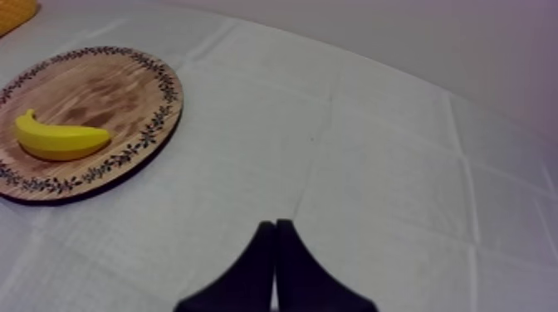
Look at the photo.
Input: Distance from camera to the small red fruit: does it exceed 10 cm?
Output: not visible
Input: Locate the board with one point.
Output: [91, 86]
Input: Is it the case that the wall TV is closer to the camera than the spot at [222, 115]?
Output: not in this picture
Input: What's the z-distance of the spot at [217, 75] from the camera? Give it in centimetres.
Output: 45.6
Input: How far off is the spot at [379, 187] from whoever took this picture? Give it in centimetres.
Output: 37.2
